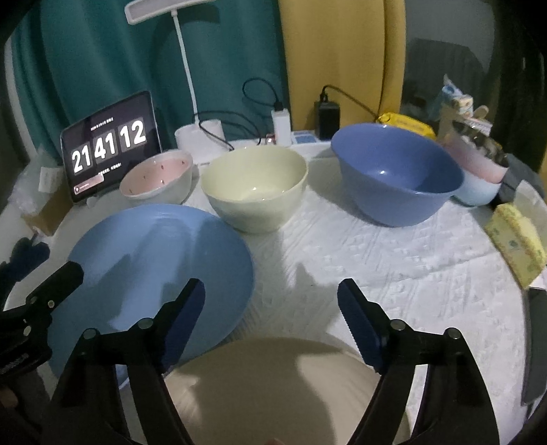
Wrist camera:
| closer one (point x=314, y=201, point x=153, y=84) | point x=314, y=201 |
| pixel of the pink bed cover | not visible |
